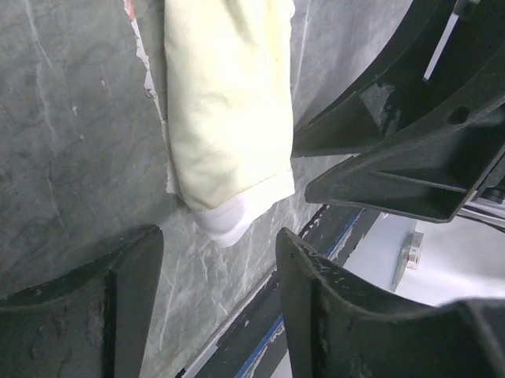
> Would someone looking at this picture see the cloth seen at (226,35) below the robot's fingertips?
no
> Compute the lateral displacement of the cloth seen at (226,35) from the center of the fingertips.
0.4 centimeters right
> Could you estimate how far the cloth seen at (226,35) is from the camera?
12.7 centimeters
